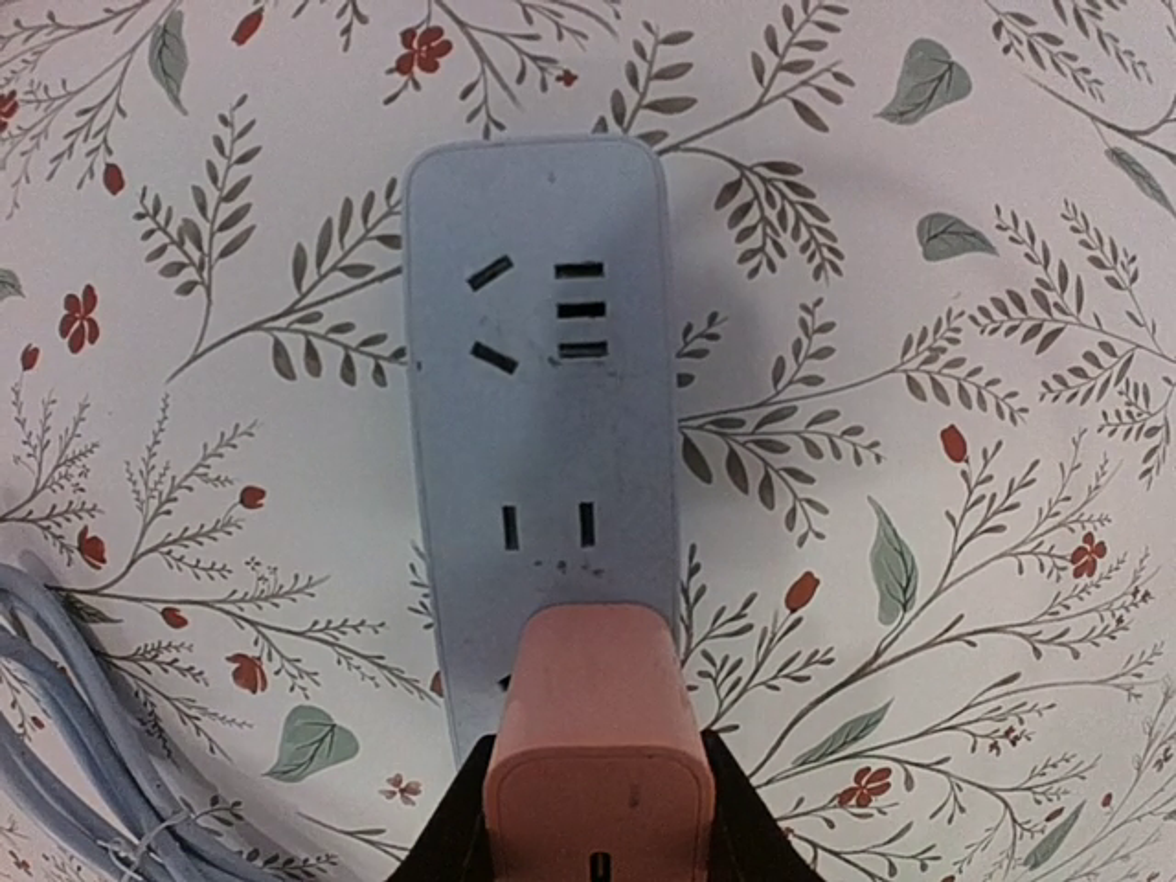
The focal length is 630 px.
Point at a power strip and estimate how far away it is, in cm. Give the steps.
Pixel: (537, 258)
Endpoints: (415, 454), (674, 442)
Size in pixels = √((674 - 415)² + (454 - 442)²) = 259 px
Physical size ≈ 4.2 cm
Distance from the camera = focal length × physical size / size in pixels = 630 × 4.2 / 259 = 10.2 cm
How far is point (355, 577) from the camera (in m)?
0.132
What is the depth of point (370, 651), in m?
0.134
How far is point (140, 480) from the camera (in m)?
0.127
